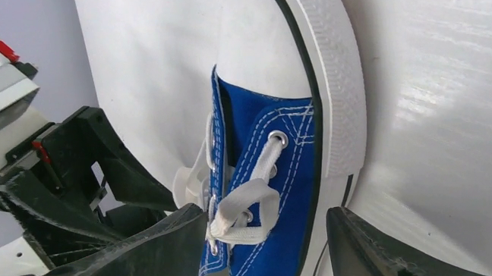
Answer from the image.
Under 2 inches from my fingertips to the shoe at pixel (278,179)? (Y/N) Y
